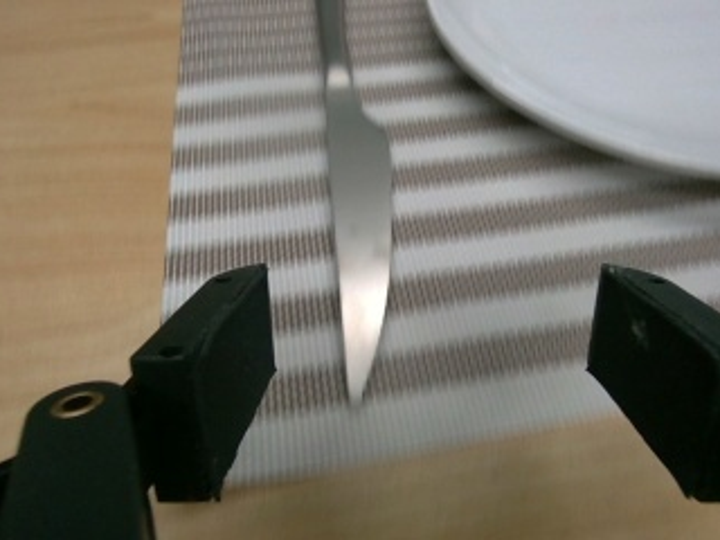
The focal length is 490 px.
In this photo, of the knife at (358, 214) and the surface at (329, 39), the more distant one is the surface at (329, 39).
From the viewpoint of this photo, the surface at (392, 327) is 13.6 cm away.
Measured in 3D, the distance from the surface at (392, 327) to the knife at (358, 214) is 4.0 cm.
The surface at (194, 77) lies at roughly 19.7 cm from the camera.
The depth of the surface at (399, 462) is 11.7 cm.
